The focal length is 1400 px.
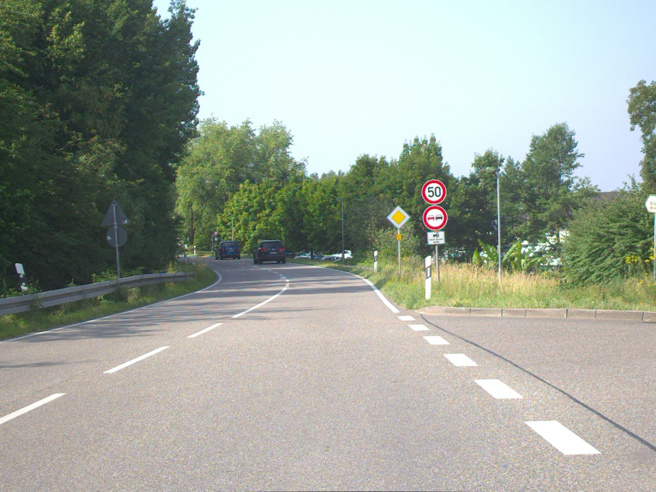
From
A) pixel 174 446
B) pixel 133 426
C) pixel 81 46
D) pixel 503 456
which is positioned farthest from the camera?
pixel 81 46

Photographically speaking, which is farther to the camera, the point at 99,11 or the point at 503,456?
the point at 99,11

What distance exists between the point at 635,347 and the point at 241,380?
5.29m

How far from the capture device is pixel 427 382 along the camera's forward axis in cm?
1353

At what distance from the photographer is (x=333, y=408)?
11.7 meters

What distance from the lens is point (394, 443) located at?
9551 mm

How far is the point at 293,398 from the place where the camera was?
12.5 metres

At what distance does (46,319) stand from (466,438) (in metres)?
18.1

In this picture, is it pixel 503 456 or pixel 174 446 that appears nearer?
pixel 503 456

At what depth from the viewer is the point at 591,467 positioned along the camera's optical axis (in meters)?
8.46

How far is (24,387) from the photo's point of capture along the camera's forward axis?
1434cm

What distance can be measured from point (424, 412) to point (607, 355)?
16.9 ft

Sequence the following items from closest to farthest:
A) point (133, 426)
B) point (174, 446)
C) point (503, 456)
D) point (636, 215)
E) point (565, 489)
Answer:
point (565, 489) < point (503, 456) < point (174, 446) < point (133, 426) < point (636, 215)

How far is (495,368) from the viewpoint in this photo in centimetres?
1461

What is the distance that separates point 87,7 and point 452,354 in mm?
53589

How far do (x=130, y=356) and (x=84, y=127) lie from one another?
45633 mm

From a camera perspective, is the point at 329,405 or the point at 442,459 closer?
the point at 442,459

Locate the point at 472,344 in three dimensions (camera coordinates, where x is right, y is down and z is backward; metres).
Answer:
(1.84, 1.25, -17.92)

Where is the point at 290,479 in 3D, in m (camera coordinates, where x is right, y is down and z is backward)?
(-0.22, 1.38, -8.32)

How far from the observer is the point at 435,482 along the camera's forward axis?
8.20m

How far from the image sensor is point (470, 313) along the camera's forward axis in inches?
953

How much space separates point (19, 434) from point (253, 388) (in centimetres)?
315

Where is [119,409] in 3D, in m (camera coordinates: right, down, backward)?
(-1.78, 1.39, -12.02)
